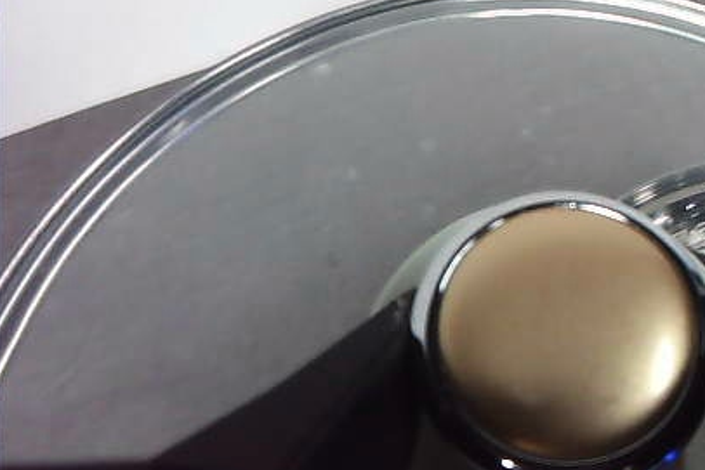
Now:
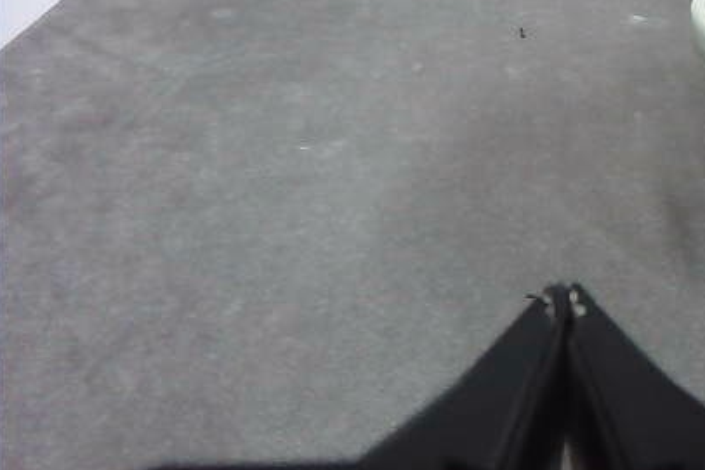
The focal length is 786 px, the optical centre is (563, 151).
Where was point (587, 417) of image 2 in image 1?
on the gripper
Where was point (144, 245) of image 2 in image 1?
out of view
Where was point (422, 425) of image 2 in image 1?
on the gripper
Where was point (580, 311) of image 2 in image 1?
on the gripper
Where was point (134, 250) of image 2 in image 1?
out of view
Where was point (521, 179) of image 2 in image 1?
out of view
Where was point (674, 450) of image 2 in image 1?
on the gripper
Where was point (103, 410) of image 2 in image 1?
out of view
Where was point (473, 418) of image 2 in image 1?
on the gripper
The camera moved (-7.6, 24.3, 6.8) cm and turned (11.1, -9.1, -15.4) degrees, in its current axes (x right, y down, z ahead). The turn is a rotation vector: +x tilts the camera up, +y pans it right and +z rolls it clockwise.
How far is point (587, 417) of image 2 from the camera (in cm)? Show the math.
Match in image 1: it moves with the camera, so can't triangulate
Depth: about 9.8 cm
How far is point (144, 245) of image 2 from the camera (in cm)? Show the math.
Match in image 1: out of view, so can't triangulate
Depth: about 34.2 cm
